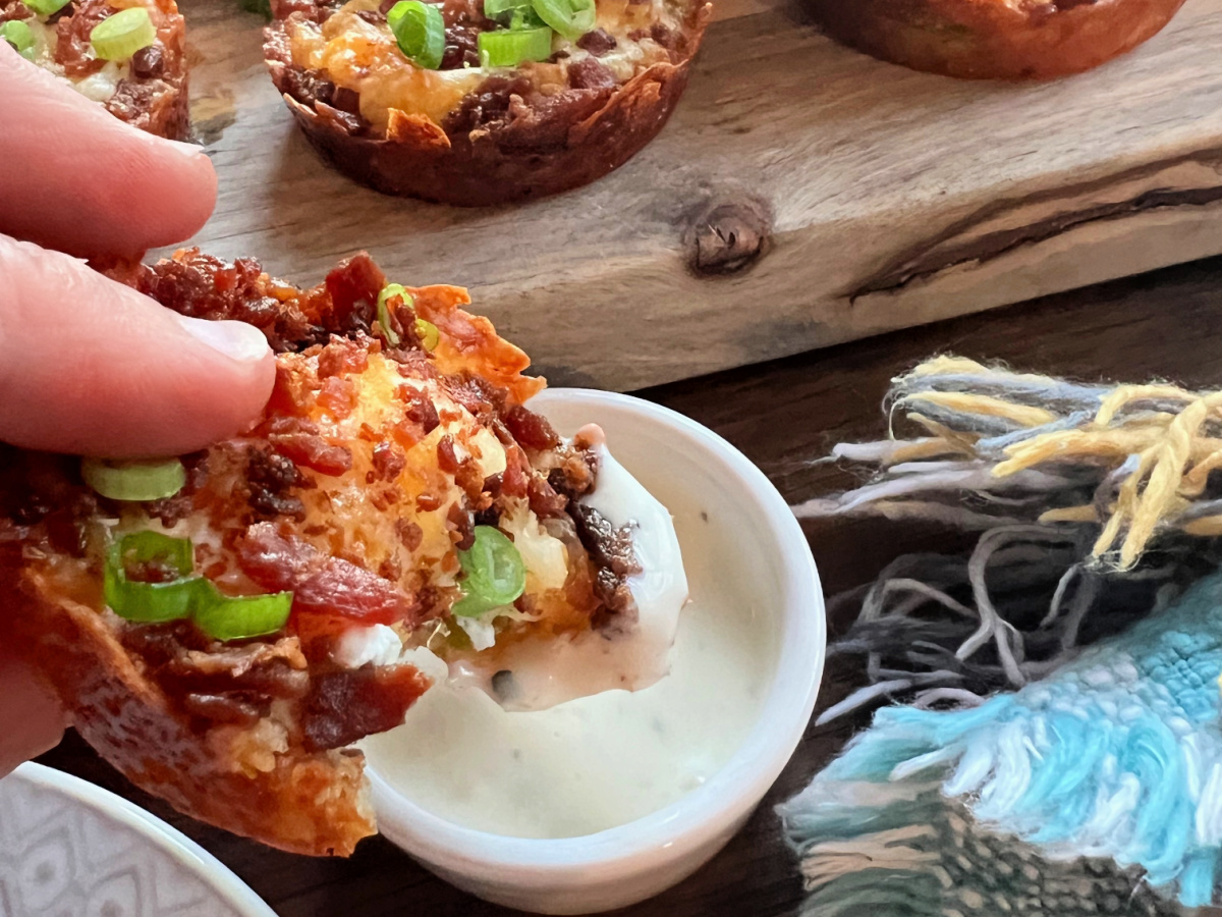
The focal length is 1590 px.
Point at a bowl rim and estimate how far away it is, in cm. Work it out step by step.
Pixel: (722, 784)
Endpoints: (517, 882), (799, 527)
Size in the image = sqrt((799 - 517)^2 + (882 - 527)^2) = 453 px
Actual size: about 5.9 cm
Distance from the camera = focal length * actual size / size in the image = 1590 * 5.9 / 453 = 20.7 cm
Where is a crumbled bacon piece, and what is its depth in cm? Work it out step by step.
Pixel: (320, 580)
Endpoints: (238, 545), (413, 617)
Size in the image = sqrt((413 - 238)^2 + (617 - 545)^2) = 189 px
Actual size: about 2.0 cm
Distance from the camera = focal length * actual size / size in the image = 1590 * 2.0 / 189 = 16.8 cm
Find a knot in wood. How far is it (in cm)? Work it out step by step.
Pixel: (728, 237)
Endpoints: (689, 263), (766, 213)
Size in the image = sqrt((766 - 689)^2 + (263 - 213)^2) = 92 px
Actual size: about 1.5 cm
Distance from the camera = focal length * actual size / size in the image = 1590 * 1.5 / 92 = 25.9 cm
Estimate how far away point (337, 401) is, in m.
0.178
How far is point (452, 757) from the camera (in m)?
0.227
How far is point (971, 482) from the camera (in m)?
0.247
